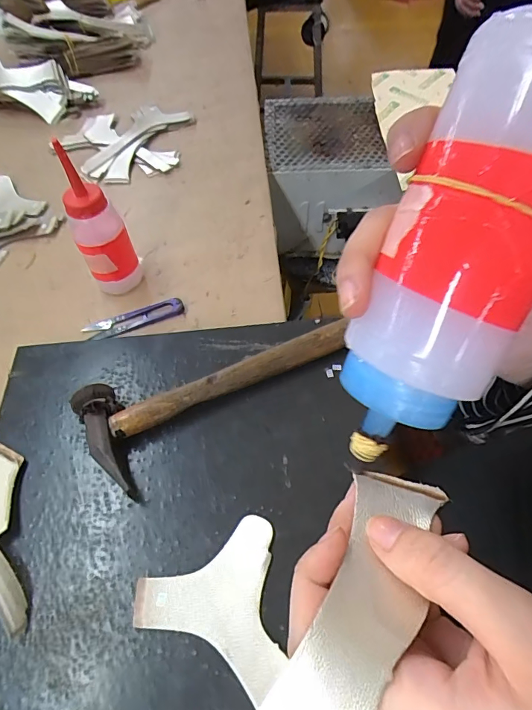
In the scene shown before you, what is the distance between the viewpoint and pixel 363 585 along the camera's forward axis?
14.6 cm

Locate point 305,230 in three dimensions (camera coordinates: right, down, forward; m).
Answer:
(0.063, -0.201, 0.691)

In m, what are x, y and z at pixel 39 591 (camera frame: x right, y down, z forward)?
(-0.147, 0.153, 0.278)

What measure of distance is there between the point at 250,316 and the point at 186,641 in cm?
28.0

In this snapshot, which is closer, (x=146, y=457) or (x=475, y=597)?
(x=475, y=597)

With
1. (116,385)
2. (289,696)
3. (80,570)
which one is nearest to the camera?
(289,696)

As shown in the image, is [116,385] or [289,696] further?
[116,385]

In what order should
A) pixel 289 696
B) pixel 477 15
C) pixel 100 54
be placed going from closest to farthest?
1. pixel 289 696
2. pixel 100 54
3. pixel 477 15

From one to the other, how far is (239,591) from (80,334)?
288 mm

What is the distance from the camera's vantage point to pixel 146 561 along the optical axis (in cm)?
28.8

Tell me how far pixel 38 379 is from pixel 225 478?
0.622 feet

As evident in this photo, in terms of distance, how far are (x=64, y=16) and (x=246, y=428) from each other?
2.942ft

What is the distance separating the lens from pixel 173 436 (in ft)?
1.109

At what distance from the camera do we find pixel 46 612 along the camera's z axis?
0.890 ft

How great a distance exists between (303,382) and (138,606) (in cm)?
19.9

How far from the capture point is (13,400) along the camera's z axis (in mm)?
359

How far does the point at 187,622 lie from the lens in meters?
0.265

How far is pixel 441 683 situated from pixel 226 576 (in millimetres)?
183

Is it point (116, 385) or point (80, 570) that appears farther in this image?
point (116, 385)

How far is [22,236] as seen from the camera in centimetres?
49.7

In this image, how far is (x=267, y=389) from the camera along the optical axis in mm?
360

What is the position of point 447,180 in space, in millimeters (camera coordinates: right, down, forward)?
(55, -52, 129)

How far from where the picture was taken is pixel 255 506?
1.005 feet
